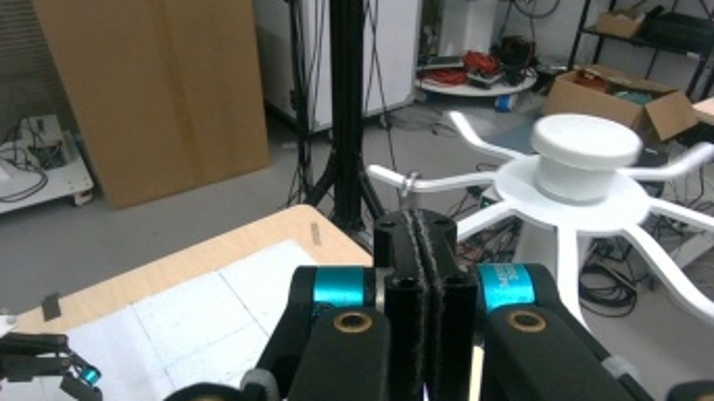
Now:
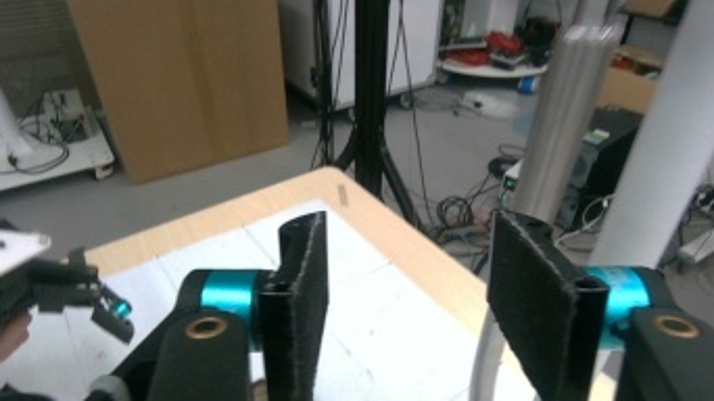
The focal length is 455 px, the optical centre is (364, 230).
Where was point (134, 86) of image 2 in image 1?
[113, 114]
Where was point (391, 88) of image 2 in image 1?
[368, 110]
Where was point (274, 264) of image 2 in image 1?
[246, 309]
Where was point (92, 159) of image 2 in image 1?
[71, 186]
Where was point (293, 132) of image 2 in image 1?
[274, 154]
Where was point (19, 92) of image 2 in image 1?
out of view
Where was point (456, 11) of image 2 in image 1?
[433, 31]
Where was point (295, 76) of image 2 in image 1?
[275, 97]
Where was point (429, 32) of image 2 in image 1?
[406, 52]
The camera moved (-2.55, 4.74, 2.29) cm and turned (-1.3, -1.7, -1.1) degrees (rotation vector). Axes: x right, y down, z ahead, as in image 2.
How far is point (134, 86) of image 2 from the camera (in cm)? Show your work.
Match in image 1: (113, 114)
Lens distortion: small
With the camera's turn undone = (113, 114) rotated by (1.3, 1.7, 1.1) degrees = (131, 100)
Disparity in y = 100 - 86 = 14 px
Pixels from centre = 100 - 230 = -130 px
Depth = (focal length * move down - pixels from centre * move ahead) / disparity = (455 * 4.74 - (-130) * 2.29) / 14 = (2156.7 - (-297.7)) / 14 = 2454.4 / 14 = 175.3 cm
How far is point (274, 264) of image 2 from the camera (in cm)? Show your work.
Match in image 1: (246, 309)
Lens distortion: small
With the camera's turn undone = (246, 309) rotated by (1.3, 1.7, 1.1) degrees = (259, 296)
Disparity in y = 296 - 264 = 32 px
Pixels from centre = 296 - 230 = 66 px
Depth = (focal length * move down - pixels from centre * move ahead) / disparity = (455 * 4.74 - 66 * 2.29) / 32 = (2156.7 - 151.14) / 32 = 2005.56 / 32 = 62.7 cm
